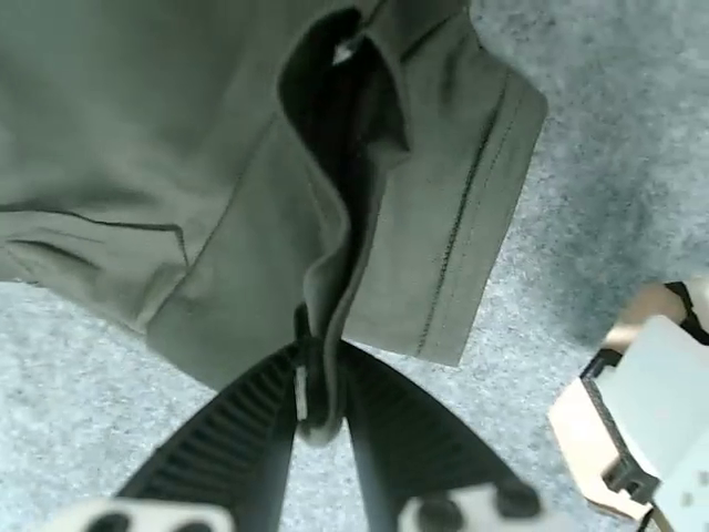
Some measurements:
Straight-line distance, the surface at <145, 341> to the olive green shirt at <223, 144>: 8.9cm.
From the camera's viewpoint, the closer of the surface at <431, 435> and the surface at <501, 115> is the surface at <431, 435>.
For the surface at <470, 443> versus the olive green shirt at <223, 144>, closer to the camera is the surface at <470, 443>.
